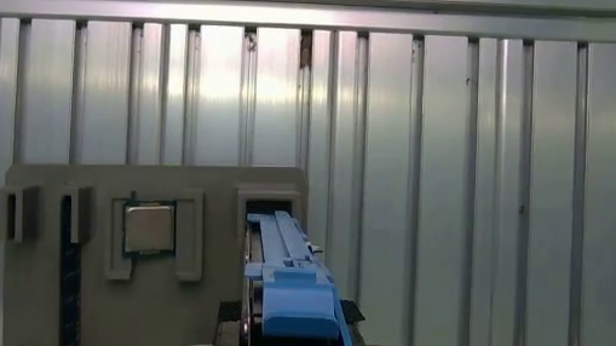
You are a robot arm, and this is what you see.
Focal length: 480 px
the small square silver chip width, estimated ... 3cm
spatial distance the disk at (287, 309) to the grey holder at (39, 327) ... 27cm
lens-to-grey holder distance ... 32cm
